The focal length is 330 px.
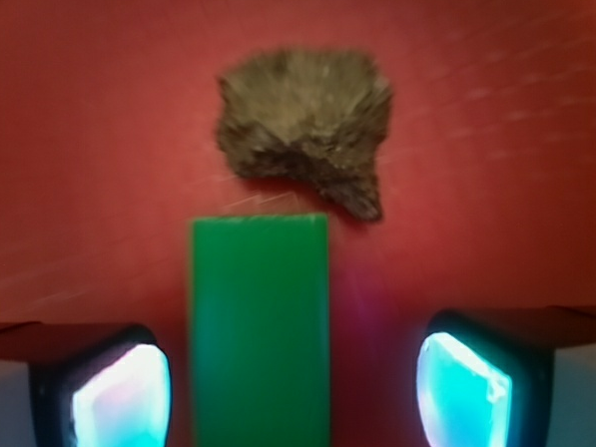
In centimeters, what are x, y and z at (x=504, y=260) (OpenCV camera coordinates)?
(5.4, 1.0, 8.7)

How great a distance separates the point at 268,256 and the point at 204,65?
58 millimetres

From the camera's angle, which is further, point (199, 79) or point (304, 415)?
point (199, 79)

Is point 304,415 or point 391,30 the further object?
point 391,30

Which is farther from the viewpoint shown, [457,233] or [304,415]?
[457,233]

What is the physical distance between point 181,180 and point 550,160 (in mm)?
100

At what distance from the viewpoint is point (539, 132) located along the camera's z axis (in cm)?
8.9

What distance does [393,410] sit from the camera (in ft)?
0.278

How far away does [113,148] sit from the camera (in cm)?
8.7

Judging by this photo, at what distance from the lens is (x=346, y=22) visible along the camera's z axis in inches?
3.51

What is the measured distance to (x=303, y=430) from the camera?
2.61 inches

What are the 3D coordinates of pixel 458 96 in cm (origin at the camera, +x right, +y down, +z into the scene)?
(4.3, -3.4, 8.9)

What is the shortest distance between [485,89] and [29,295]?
0.140 metres

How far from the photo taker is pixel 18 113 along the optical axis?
0.086 metres

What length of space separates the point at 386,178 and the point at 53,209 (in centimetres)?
9.2

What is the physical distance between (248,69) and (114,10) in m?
0.063

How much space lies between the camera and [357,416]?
8.5cm

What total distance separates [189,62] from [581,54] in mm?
114

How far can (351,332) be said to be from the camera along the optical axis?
85mm

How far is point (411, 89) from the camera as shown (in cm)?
8.9

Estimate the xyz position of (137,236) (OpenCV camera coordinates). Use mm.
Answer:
(-43, 4, 86)
